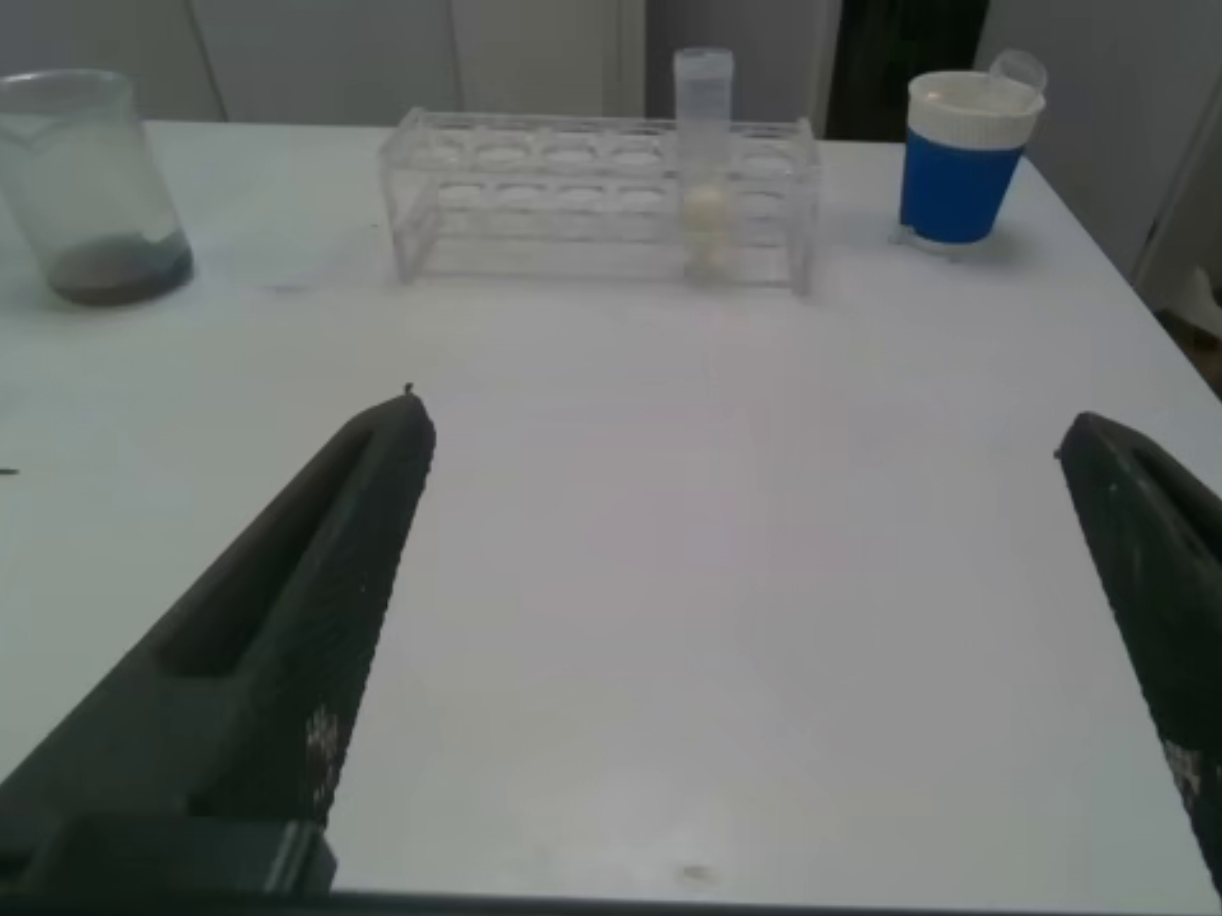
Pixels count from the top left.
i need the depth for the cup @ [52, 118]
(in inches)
15.4 inches
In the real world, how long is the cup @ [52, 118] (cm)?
12.1 centimetres
